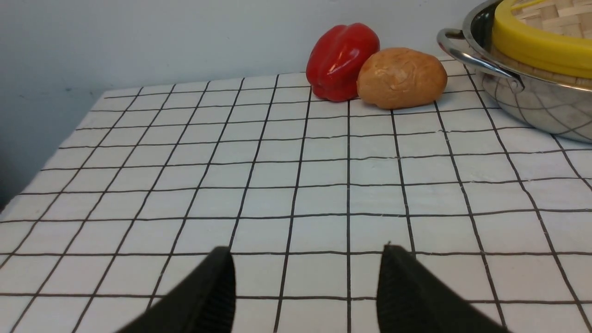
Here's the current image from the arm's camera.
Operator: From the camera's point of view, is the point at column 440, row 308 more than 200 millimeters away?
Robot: Nope.
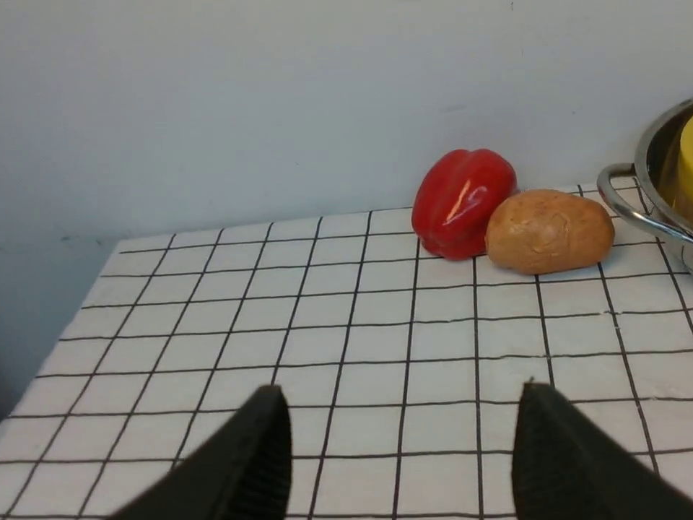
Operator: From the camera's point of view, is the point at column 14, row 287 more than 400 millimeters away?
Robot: Yep.
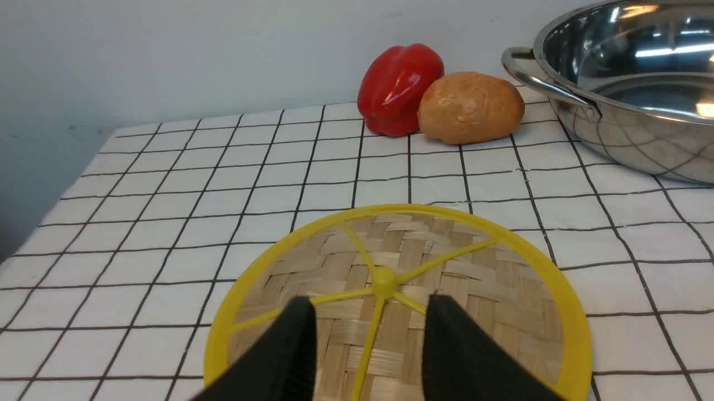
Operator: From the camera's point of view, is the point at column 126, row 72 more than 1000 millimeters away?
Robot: Nope.
